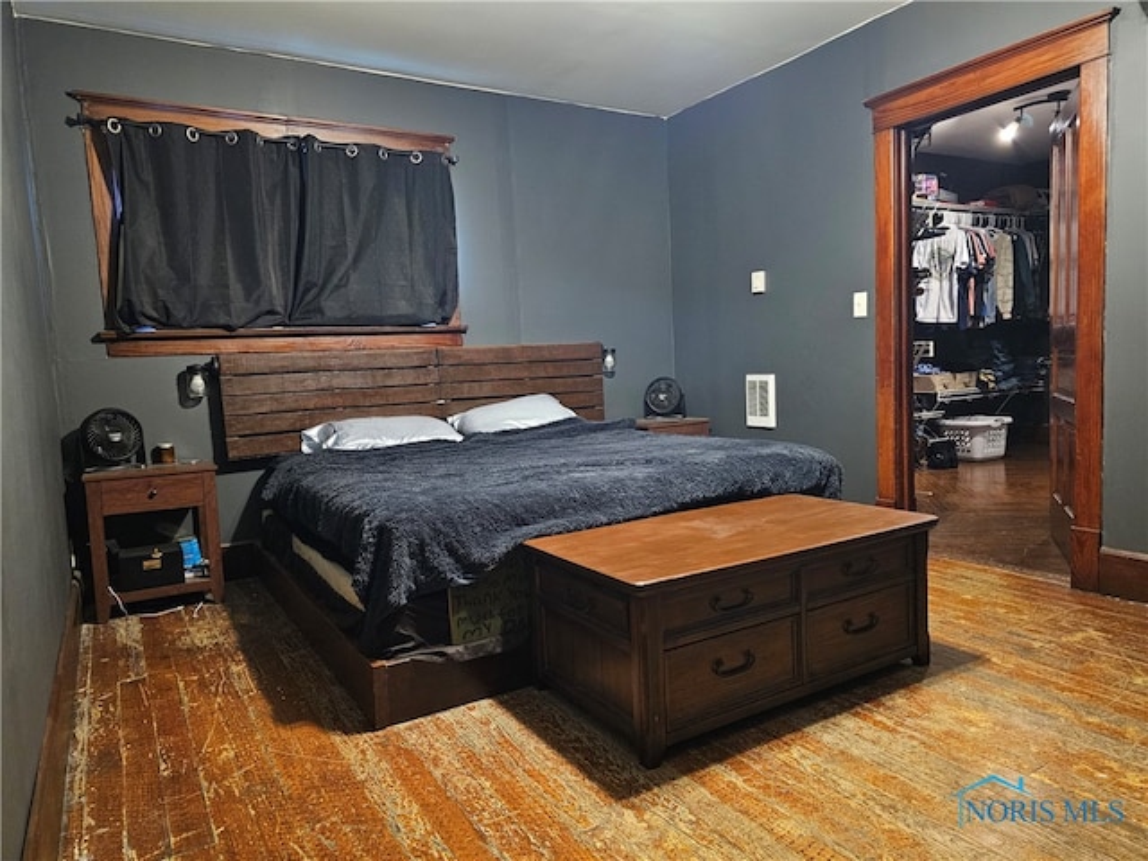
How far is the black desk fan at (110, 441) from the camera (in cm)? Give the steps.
Edges: (78, 437), (143, 437)
Real size ≈ 28.6 cm
Apparent size = 143 - 78 = 65 px
Focal length ≈ 760 px
Depth = focal length * real size / apparent size = 760 * 28.6 / 65 = 334.4 cm
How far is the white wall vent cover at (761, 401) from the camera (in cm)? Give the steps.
Edges: (761, 373), (761, 428)
Real size ≈ 32.8 cm
Apparent size = 428 - 373 = 55 px
Depth = focal length * real size / apparent size = 760 * 32.8 / 55 = 453.2 cm
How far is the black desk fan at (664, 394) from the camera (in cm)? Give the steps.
Edges: (643, 397), (684, 397)
Real size ≈ 26.7 cm
Apparent size = 684 - 643 = 41 px
Depth = focal length * real size / apparent size = 760 * 26.7 / 41 = 494.9 cm
